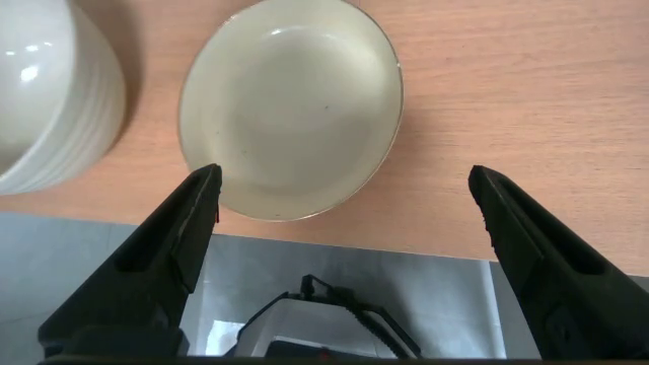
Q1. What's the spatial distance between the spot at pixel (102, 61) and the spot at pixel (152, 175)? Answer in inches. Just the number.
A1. 3

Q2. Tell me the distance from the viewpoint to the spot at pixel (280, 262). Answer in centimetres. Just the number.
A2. 97

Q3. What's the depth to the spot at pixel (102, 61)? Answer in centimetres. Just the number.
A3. 21

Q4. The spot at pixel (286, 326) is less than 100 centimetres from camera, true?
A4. Yes

